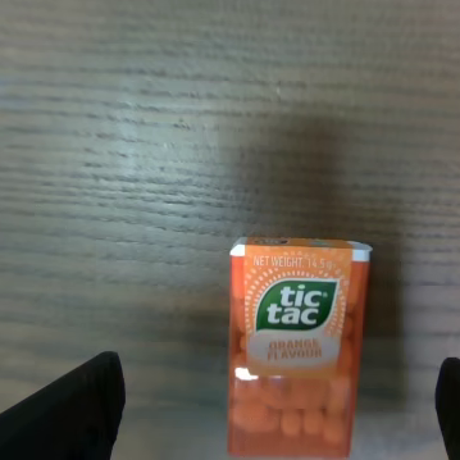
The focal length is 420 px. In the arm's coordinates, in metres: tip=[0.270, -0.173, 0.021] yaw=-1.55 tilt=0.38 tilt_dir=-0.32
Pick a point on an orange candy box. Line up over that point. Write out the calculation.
Orange candy box: pixel (297, 306)
Going straight down, the gripper lands at: (268, 357)
Offset right in the picture ≈ 0.008 m
Offset up in the picture ≈ 0.014 m
Picture right, in the arm's axes = (cos(yaw), sin(yaw)) = (cos(-1.55), sin(-1.55)) = (0.021, -1.000)
Picture up, in the arm's axes = (-sin(yaw), cos(yaw)) = (1.000, 0.021)
Move = offset right × picture right + offset up × picture up = 0.008 × (0.021, -1.000) + 0.014 × (1.000, 0.021) = (0.014, -0.008) m
Target = tip + move = (0.270, -0.173) + (0.014, -0.008) = (0.284, -0.181) m
Distance to move = √(0.014² + (-0.008)²) = 0.016 m
Lined up already (within 0.02 m)? 0.016 < 0.02, so yes
